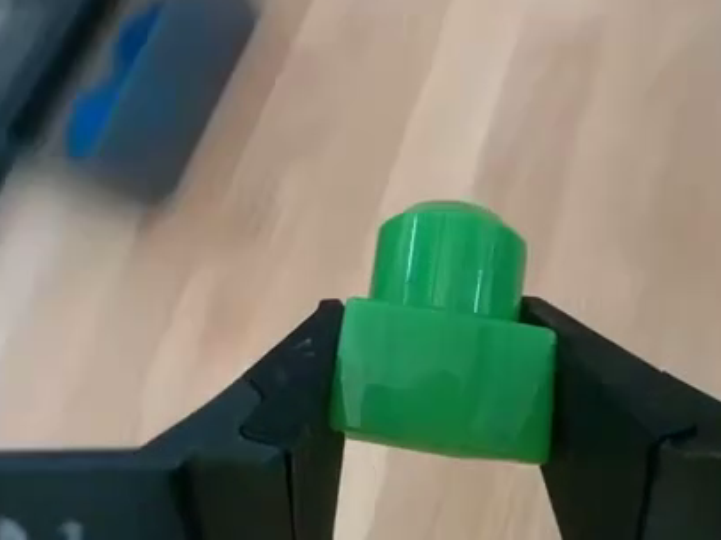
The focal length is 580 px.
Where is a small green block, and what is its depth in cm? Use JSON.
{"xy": [448, 372], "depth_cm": 7.9}
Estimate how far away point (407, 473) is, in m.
0.27
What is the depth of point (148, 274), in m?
0.34
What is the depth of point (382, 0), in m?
0.38
